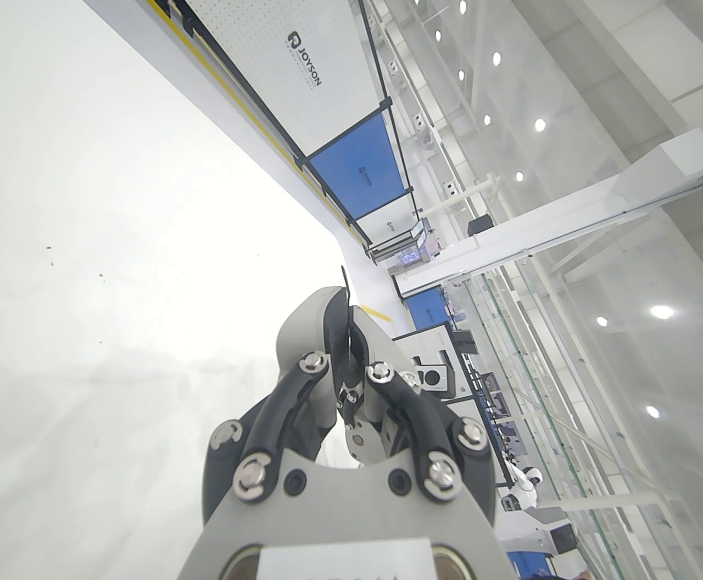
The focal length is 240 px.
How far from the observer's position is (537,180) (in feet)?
11.711

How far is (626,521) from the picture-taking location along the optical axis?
3.524 m

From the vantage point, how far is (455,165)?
457.2 centimetres

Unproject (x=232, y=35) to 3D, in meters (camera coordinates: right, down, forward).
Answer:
(-0.590, -1.377, 1.288)

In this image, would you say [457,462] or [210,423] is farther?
[210,423]

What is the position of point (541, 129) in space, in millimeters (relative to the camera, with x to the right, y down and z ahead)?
(2657, -2242, 3279)

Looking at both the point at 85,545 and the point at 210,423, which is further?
the point at 210,423

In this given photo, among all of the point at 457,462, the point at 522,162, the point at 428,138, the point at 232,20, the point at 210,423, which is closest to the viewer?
the point at 457,462

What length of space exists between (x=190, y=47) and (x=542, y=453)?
6.589m

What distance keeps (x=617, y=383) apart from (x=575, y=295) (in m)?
1.358

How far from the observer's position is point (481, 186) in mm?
4052

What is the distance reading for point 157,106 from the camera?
27.2 centimetres

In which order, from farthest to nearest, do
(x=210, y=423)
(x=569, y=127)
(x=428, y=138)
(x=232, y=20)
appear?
(x=428, y=138)
(x=569, y=127)
(x=232, y=20)
(x=210, y=423)

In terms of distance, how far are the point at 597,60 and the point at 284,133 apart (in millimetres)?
3432

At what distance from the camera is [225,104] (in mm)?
1414

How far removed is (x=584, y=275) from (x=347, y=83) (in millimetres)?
4214

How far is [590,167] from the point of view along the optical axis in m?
2.872

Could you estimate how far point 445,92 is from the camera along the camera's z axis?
4.475 metres

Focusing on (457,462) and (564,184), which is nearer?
(457,462)

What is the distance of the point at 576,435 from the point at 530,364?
4.163 ft

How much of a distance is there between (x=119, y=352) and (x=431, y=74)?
6237 millimetres

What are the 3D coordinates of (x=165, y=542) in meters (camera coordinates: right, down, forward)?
(-0.120, 0.166, 0.163)

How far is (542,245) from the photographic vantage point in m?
2.922
